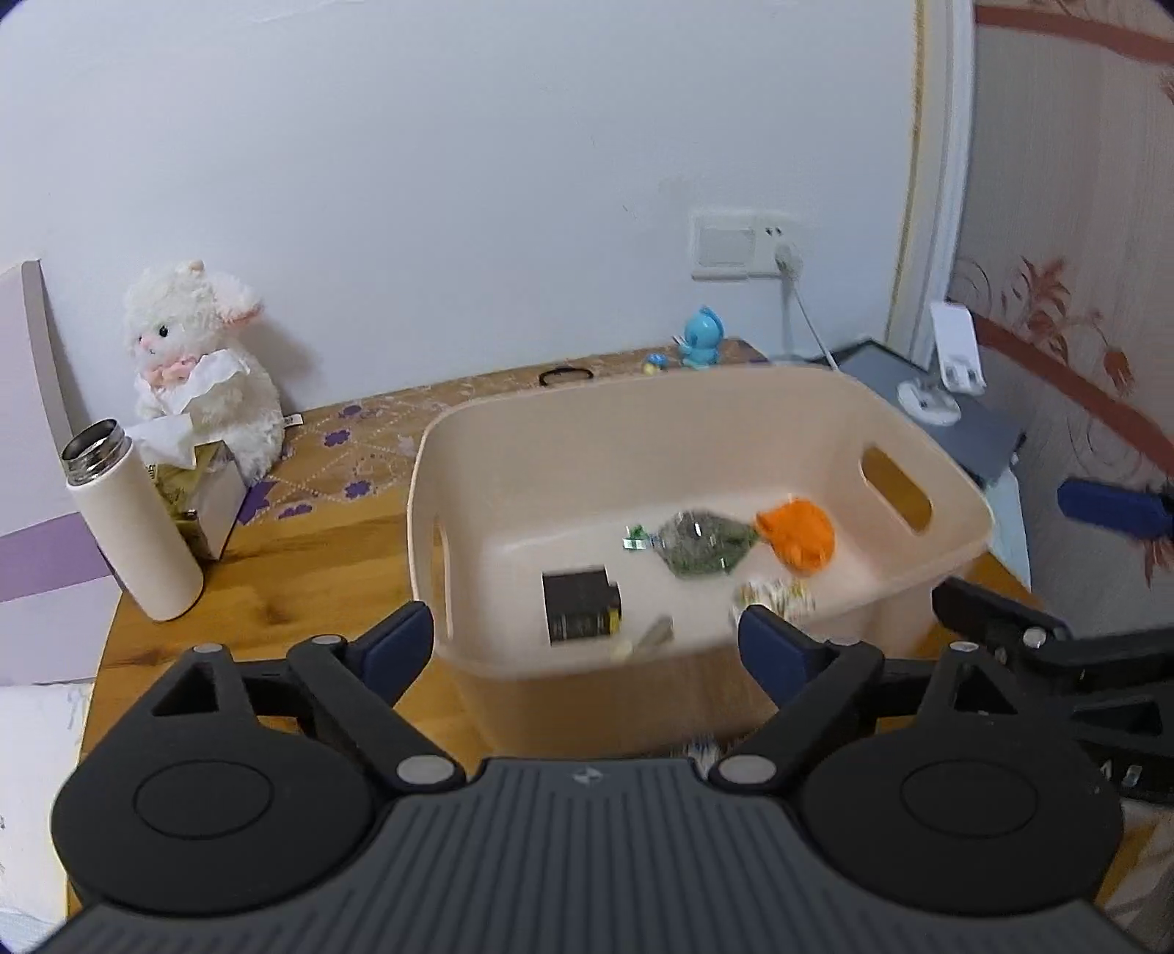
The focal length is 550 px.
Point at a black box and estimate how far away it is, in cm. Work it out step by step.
Position in the image: (582, 606)
Endpoints: (545, 609), (620, 600)
Size in the image = √((620 − 545)² + (609 − 600)²) = 76 px
Real size ≈ 4.5 cm
Distance from the camera = focal length × real size / size in the image = 550 × 4.5 / 76 = 32.6 cm
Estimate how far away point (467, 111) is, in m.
0.458
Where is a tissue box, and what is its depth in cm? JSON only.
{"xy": [199, 492], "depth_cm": 37.1}
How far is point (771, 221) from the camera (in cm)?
64.0
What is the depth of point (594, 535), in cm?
40.1
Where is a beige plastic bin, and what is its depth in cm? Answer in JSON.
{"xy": [800, 412], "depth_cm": 38.5}
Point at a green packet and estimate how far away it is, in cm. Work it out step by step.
Position in the image: (701, 541)
Endpoints: (649, 549), (757, 536)
Size in the image = √((757 − 649)² + (549 − 536)²) = 109 px
Real size ≈ 7.7 cm
Distance from the camera = focal length × real size / size in the image = 550 × 7.7 / 109 = 38.9 cm
